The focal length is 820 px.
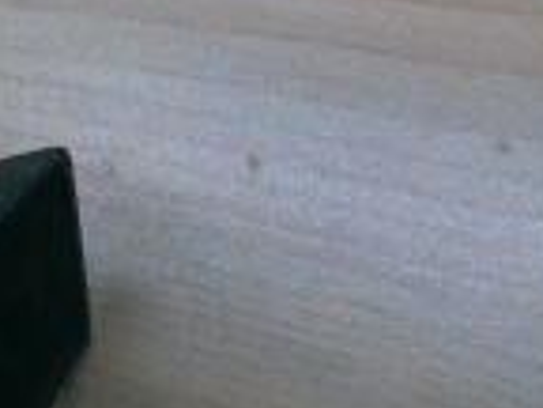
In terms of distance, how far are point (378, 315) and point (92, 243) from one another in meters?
0.038

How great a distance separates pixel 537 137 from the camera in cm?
10.8

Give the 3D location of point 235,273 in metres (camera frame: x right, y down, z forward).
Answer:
(-0.004, 0.009, 0.105)

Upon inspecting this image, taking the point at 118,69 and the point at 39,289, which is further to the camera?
the point at 118,69

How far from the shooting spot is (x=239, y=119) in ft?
0.373

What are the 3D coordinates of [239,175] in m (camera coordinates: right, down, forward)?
(-0.004, -0.004, 0.110)

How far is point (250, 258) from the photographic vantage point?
0.105m

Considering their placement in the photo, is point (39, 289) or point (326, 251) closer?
point (39, 289)

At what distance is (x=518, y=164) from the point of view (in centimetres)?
10.7

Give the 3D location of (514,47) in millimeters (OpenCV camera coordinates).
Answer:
(35, -23, 114)

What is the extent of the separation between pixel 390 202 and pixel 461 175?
10 millimetres

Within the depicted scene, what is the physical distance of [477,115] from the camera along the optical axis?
110mm

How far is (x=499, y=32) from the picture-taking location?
0.378 ft

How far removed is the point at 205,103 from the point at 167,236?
0.065 feet

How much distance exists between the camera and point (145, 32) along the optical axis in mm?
121

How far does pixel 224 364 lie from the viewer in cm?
10.0

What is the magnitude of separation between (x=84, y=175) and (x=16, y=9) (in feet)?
0.100

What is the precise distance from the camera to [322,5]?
120 millimetres

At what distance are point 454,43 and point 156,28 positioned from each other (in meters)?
0.043
